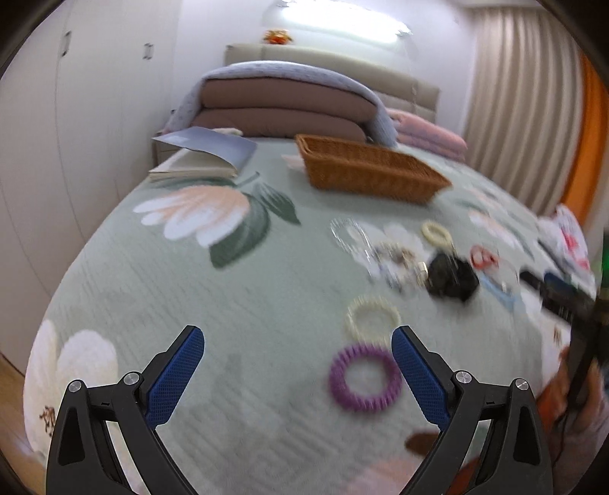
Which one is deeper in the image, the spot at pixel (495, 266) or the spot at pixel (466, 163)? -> the spot at pixel (466, 163)
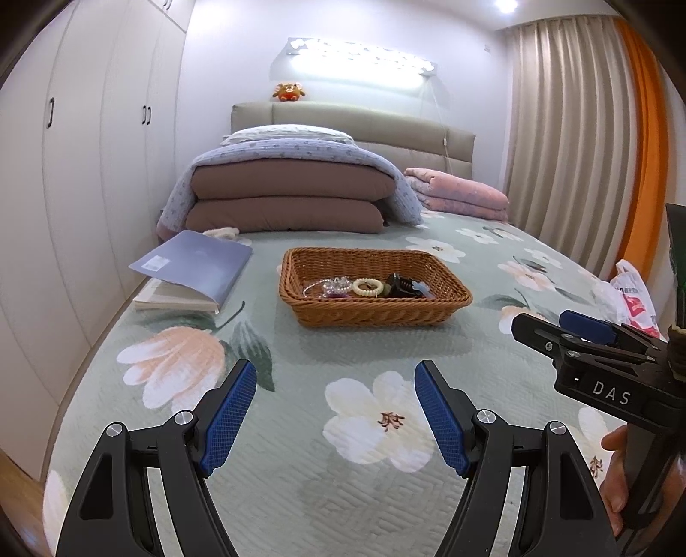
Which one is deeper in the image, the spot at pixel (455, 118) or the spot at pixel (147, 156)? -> the spot at pixel (455, 118)
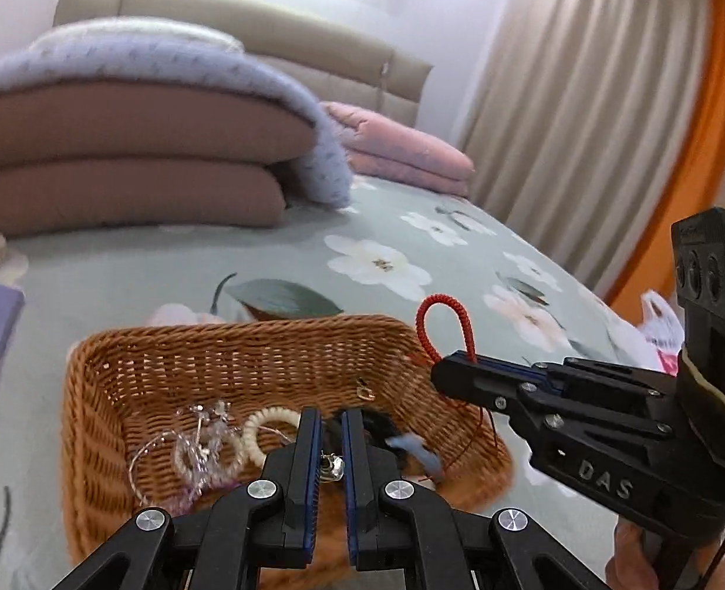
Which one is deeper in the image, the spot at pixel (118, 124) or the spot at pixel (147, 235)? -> the spot at pixel (147, 235)
